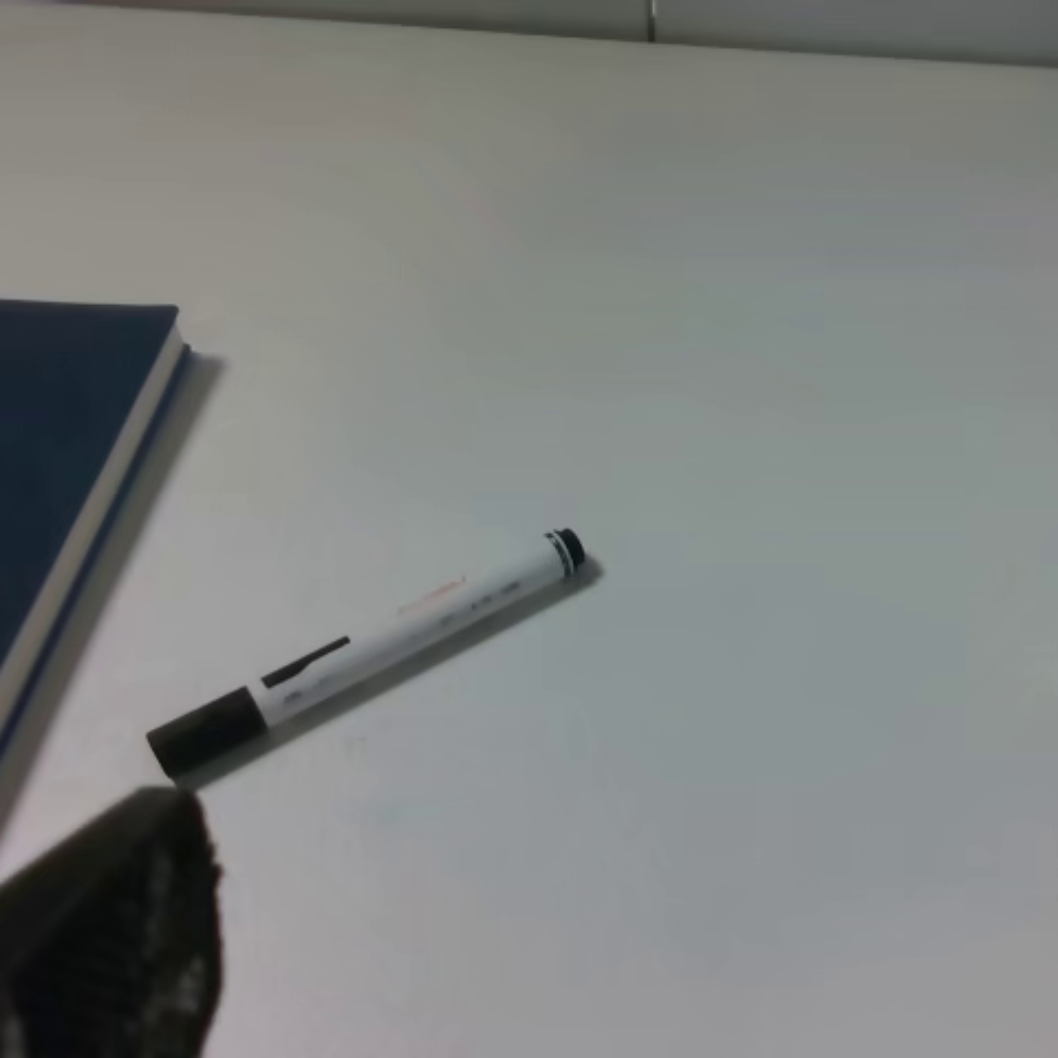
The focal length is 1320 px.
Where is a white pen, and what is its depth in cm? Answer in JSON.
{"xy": [234, 717], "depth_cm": 39.8}
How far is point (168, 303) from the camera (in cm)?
53.5
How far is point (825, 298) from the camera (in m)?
0.537
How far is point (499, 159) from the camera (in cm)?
60.0
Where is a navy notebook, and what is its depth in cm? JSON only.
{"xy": [73, 375], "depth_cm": 47.5}
